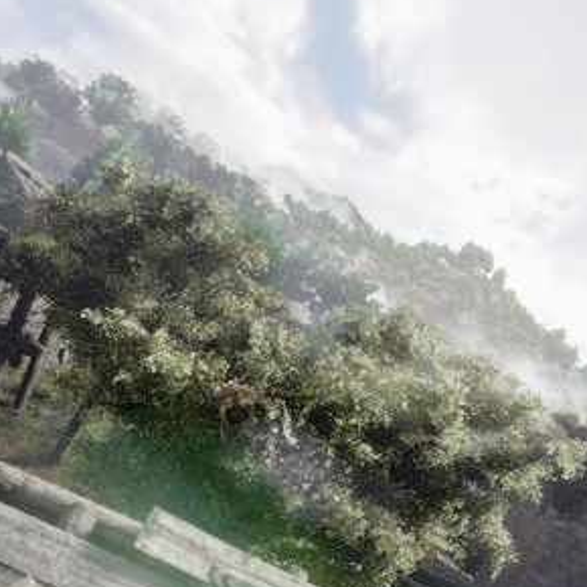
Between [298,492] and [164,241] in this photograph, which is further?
[164,241]

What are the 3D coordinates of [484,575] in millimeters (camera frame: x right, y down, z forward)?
(8061, 11901, 24860)

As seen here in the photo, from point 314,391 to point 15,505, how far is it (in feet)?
20.2

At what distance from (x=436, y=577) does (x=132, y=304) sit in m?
16.8

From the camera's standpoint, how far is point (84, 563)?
3.79 meters

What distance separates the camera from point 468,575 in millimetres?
33130

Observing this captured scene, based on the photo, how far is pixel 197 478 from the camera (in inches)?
455

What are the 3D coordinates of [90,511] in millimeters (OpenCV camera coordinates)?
(-1337, 1470, 4214)

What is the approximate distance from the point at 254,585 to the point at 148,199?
1648 cm

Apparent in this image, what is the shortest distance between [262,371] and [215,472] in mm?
2058

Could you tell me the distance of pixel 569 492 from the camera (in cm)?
2581

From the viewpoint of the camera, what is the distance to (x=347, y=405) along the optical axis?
33.0ft

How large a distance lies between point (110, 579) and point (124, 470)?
25.4 ft

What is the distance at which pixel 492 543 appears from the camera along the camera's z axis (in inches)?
605

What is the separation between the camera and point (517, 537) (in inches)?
932

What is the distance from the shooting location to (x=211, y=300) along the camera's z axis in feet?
59.7

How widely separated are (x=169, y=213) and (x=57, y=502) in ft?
50.6

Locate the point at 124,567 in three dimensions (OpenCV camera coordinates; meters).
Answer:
(-1.05, 1.73, 3.87)

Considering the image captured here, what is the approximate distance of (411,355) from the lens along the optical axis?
15.9 meters
